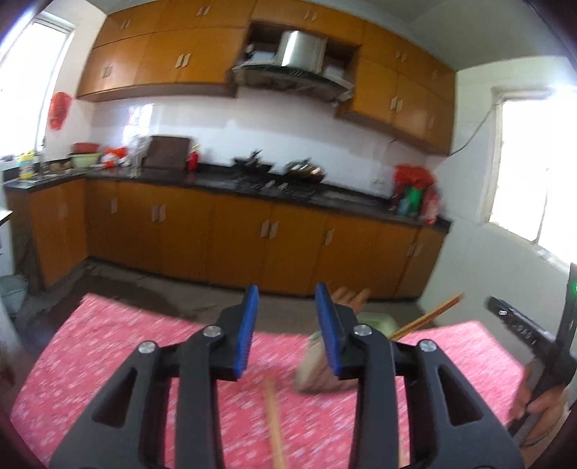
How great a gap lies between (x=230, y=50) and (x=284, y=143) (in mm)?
945

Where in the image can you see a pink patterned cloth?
(108, 360)

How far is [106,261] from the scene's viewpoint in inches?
54.88

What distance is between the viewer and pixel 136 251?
1.389 metres

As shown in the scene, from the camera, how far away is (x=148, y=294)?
4.285 ft

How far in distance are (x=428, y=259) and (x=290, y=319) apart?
1.315 meters

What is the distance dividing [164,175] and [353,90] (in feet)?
5.183

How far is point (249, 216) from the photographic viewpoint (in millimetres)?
1406

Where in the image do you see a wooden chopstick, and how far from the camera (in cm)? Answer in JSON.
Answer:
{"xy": [274, 422], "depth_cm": 24.4}

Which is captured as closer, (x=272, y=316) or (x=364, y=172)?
(x=272, y=316)

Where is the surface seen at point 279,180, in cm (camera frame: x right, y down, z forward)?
(-6.1, -42.9, 169.4)

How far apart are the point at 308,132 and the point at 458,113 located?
1561 mm

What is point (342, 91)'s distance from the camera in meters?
1.342

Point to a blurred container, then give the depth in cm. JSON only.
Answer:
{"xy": [315, 364], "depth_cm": 27.6}

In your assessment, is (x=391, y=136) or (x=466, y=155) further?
(x=391, y=136)

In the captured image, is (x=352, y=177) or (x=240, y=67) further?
(x=352, y=177)

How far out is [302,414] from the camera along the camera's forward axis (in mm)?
266

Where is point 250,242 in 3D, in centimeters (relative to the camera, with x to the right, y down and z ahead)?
(-24.7, 4.7, 146.6)

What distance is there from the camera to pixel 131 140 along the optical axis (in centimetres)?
150.9

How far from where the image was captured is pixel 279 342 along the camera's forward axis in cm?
42.1
